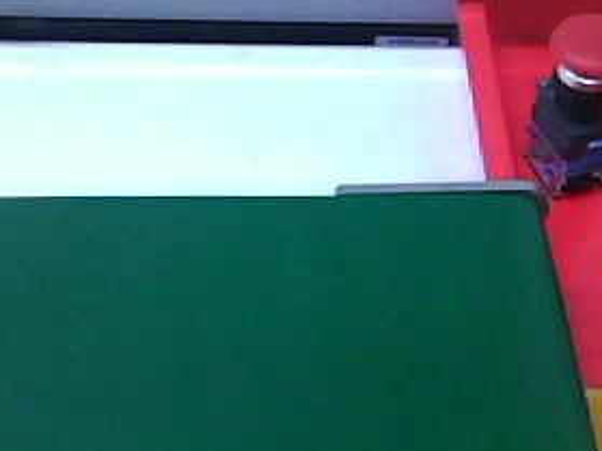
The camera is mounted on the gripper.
Query: Is point (581, 406) at a shallower depth than point (598, 124)?
A. No B. Yes
Result: B
Query: How much extra depth does point (67, 11) have over point (357, 339)?
A. 4.8 in B. 13.9 in C. 8.2 in
Result: C
Query: Hey, which is nearer the camera, point (173, 316) or point (20, 20)?
A. point (20, 20) B. point (173, 316)
Result: B
Query: Find the real distance, not the image one, between point (581, 406) and point (260, 188).
A. 8.1 in B. 5.3 in
Result: A
Query: what is distance of point (260, 188) to the camera
A. 51.9 in B. 31.6 in C. 19.3 in D. 85.1 in
Result: C
Query: how far is it point (20, 20) to point (598, 124)
A. 20.4 in B. 11.7 in
Result: B
